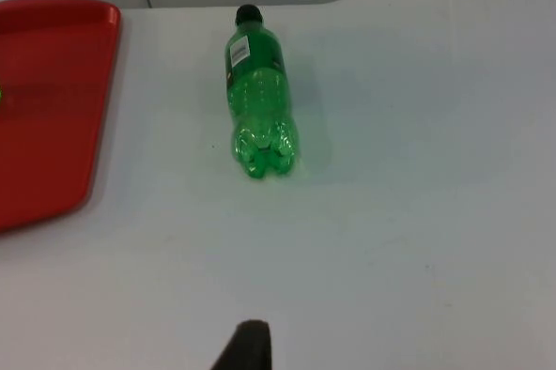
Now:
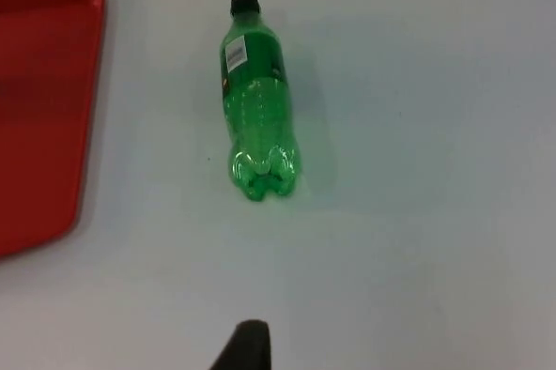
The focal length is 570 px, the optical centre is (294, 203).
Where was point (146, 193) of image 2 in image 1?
[154, 176]
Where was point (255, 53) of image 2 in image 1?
[257, 48]
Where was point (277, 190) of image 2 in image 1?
[277, 167]
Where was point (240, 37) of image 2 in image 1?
[244, 37]
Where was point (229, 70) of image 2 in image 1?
[233, 65]
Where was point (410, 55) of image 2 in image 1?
[401, 59]
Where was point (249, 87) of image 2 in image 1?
[251, 76]
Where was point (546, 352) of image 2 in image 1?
[533, 303]
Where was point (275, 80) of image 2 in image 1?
[275, 71]
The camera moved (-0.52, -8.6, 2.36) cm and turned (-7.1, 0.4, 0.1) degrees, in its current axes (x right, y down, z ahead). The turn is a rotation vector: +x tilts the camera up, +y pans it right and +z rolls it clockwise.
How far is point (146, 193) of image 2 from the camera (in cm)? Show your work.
In image 1: (154, 176)
Lens distortion: small
Corrected for the turn = (154, 176) rotated by (7.1, -0.4, -0.1) degrees = (148, 105)
Parallax in y = 105 − 193 = -88 px
Pixels from centre = 105 − 203 = -98 px
Depth = (focal length × move down − pixels from centre × move ahead) / parallax = (570 × (-8.6) − (-98) × 2.36) / (-88) = (-4902 − (-231.28)) / (-88) = -4670.72 / (-88) = 53.1 cm
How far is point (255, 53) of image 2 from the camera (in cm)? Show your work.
In image 1: (257, 48)
Lens distortion: small
Corrected for the turn = (257, 48) rotated by (7.1, -0.4, -0.1) degrees = (251, -31)
Parallax in y = -31 − 53 = -84 px
Pixels from centre = -31 − 203 = -234 px
Depth = (focal length × move down − pixels from centre × move ahead) / parallax = (570 × (-8.6) − (-234) × 2.36) / (-84) = (-4902 − (-552.24)) / (-84) = -4349.76 / (-84) = 51.8 cm
